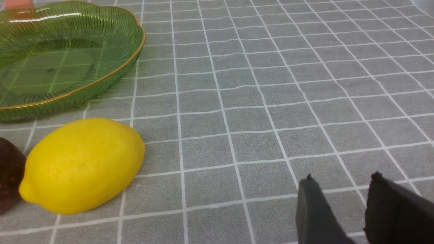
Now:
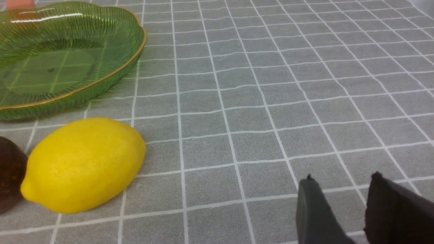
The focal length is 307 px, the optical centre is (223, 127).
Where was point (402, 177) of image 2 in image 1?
[403, 178]
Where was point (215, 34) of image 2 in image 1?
[215, 34]
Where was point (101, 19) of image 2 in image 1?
[100, 19]
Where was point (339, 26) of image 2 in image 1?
[339, 26]
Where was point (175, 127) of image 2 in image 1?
[174, 128]
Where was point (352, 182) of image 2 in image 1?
[352, 183]
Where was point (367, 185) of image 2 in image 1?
[367, 186]
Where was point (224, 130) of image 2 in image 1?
[224, 131]
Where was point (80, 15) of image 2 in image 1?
[79, 14]
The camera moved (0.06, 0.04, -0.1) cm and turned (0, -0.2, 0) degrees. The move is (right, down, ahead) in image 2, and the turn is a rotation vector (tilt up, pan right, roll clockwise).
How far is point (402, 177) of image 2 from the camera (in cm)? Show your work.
In image 1: (403, 178)
Lens distortion: small
Corrected for the turn = (403, 178) rotated by (0, 0.2, 0) degrees = (404, 178)
Parallax in x = 404 - 402 = 2 px, too small to triangulate
Estimated depth ≈ 26.7 cm
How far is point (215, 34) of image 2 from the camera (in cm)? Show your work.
In image 1: (215, 34)
Lens distortion: small
Corrected for the turn = (215, 34) rotated by (0, 0.2, 0) degrees = (216, 34)
Parallax in x = 216 - 215 = 1 px, too small to triangulate
Estimated depth ≈ 46.5 cm
